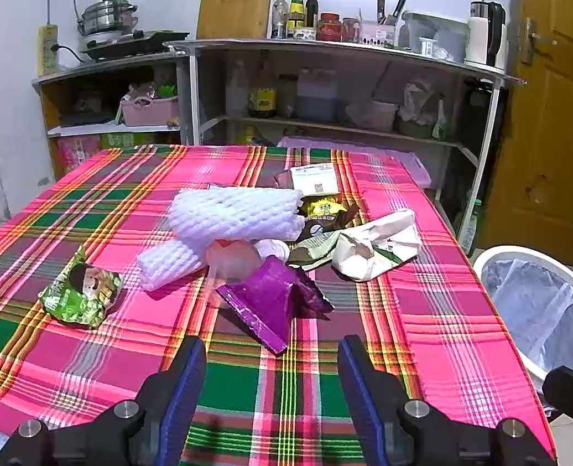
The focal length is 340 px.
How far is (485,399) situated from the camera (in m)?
0.183

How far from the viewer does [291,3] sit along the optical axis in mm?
1179

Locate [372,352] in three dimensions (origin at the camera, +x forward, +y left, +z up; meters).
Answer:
(0.223, -0.061, -0.083)

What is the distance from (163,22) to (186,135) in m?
0.717

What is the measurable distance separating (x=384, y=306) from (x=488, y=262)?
0.700 ft

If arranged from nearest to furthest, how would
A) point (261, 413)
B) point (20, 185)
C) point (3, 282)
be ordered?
point (261, 413) < point (3, 282) < point (20, 185)

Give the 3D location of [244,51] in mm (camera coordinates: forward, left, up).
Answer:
(1216, 162, 727)

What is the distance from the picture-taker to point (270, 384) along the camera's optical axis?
0.649 ft

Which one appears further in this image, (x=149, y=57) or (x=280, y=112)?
(x=280, y=112)

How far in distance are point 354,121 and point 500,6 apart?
0.742 metres

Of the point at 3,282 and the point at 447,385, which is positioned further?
the point at 3,282

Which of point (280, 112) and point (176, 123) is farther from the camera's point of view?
point (280, 112)

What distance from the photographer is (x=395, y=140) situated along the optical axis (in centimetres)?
133.2

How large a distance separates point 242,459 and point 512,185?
53.68 inches

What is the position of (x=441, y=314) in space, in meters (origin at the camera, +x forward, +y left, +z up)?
(0.255, -0.129, -0.066)

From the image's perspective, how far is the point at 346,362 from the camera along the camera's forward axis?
0.337ft

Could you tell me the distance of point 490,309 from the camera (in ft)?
0.858

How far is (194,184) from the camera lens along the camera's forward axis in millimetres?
460

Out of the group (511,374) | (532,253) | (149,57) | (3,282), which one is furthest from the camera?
(149,57)

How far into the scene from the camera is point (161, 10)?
1.274 metres

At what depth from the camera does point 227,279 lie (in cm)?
28.0

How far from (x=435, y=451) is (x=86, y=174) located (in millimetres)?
599

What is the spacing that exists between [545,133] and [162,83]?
143.6 cm
